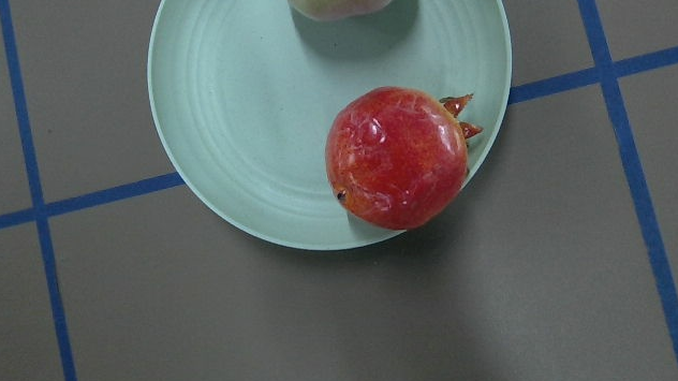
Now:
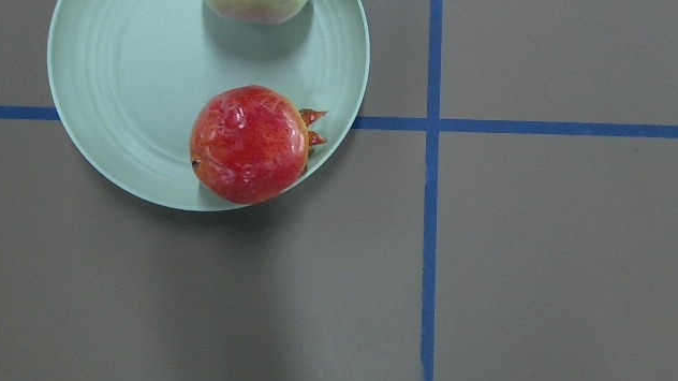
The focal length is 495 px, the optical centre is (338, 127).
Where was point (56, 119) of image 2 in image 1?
[182, 183]
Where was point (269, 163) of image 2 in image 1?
[429, 175]
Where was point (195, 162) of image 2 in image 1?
[341, 194]
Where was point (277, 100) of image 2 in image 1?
[413, 97]
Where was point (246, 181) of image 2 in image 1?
[406, 203]
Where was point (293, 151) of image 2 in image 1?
[451, 153]
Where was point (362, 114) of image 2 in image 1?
[514, 84]
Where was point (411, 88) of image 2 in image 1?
[564, 34]
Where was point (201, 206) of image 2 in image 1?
[360, 241]
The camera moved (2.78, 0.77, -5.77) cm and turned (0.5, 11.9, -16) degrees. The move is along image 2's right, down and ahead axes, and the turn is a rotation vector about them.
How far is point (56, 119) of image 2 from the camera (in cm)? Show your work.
In image 1: (182, 183)
Lens distortion: small
With the camera's turn undone = (182, 183) rotated by (-0.5, -11.9, 16) degrees = (49, 128)
Parallax in y = 128 - 119 = 9 px, too small to triangulate
Estimated depth ≈ 37.8 cm
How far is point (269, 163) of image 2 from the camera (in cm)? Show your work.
In image 1: (429, 175)
Lens distortion: small
With the camera's turn undone = (429, 175) rotated by (-0.5, -11.9, 16) degrees = (309, 187)
Parallax in x = 309 - 269 = 40 px
Pixels from centre = 309 - 338 = -29 px
Depth = (focal length × move right - pixels from centre × move ahead) / parallax = (495 × 2.78 - (-29) × (-5.77)) / 40 = (1376.1 - 167.33) / 40 = 1208.77 / 40 = 30.2 cm
